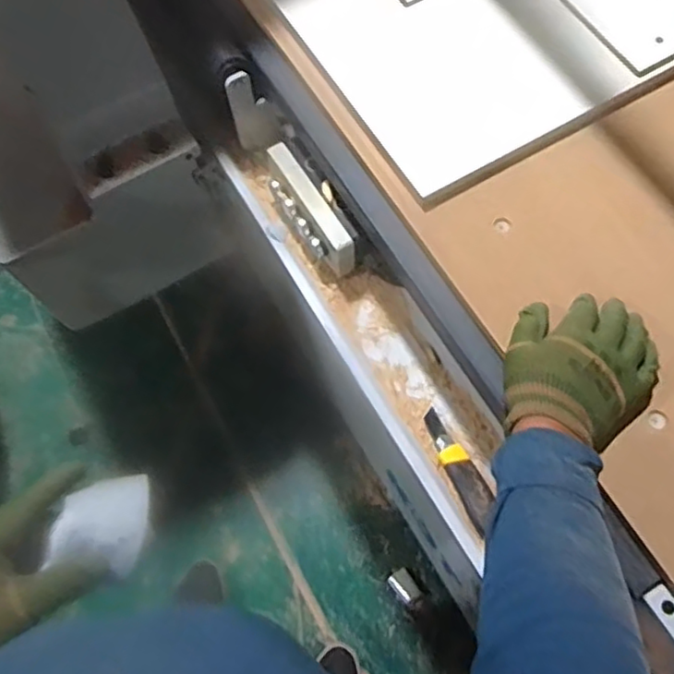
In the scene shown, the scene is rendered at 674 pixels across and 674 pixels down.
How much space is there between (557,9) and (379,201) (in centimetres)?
32.8

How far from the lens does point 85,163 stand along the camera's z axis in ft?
2.816

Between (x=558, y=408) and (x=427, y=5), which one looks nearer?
(x=558, y=408)

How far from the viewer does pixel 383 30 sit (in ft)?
2.536

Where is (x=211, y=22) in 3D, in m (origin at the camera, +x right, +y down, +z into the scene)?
(-0.168, -0.421, 0.877)

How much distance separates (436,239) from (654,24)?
387 millimetres

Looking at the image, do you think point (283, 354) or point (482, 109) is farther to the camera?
point (283, 354)

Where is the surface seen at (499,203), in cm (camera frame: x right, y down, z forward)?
(17.2, -14.1, 69.3)

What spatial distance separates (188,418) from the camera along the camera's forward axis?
1.618 metres

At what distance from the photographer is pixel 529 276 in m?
0.671

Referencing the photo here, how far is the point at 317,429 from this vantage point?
155.0 centimetres

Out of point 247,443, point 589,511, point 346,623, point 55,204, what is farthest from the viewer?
point 247,443

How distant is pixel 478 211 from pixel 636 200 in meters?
0.169

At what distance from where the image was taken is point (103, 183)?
2.821 ft

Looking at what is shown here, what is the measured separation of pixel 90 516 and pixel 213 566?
975 millimetres

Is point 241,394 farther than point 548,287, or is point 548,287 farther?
point 241,394

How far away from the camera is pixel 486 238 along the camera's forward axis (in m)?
0.684

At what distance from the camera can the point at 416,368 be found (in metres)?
0.783

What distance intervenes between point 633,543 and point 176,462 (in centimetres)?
119.4

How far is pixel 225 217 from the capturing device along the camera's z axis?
102.5cm

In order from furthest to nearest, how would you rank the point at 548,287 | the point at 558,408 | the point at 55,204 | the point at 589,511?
the point at 55,204
the point at 548,287
the point at 558,408
the point at 589,511

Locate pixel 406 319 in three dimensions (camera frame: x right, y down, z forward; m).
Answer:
(0.084, -0.021, 0.794)

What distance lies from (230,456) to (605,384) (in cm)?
114.6
